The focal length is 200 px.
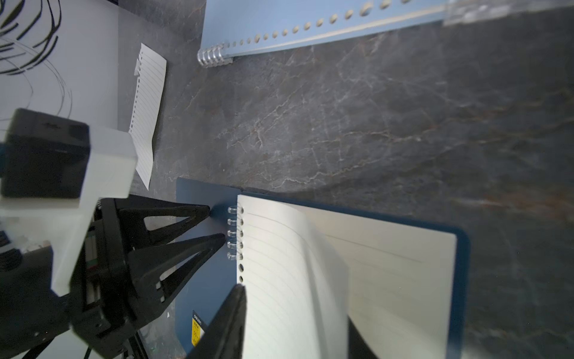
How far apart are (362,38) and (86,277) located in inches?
8.26

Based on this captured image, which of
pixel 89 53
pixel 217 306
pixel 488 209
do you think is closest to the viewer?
pixel 488 209

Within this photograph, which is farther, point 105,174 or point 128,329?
point 128,329

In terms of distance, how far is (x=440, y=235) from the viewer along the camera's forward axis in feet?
0.297

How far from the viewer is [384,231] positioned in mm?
106

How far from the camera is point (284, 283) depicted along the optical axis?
150mm

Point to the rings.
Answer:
(234, 232)

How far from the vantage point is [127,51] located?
16.95 inches

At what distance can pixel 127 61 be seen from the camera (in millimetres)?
433

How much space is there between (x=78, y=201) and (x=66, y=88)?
1.981 ft

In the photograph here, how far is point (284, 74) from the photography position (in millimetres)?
149

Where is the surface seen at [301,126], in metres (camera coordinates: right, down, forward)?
(0.014, -0.033, 0.140)

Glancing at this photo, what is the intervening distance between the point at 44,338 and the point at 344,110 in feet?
0.745

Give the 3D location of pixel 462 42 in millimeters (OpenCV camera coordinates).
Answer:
(77, -54, 85)

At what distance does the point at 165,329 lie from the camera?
0.320 metres

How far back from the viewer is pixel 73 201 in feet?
0.337

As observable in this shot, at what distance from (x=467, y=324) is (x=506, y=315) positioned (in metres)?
0.014

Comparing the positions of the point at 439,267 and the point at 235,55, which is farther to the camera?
the point at 235,55
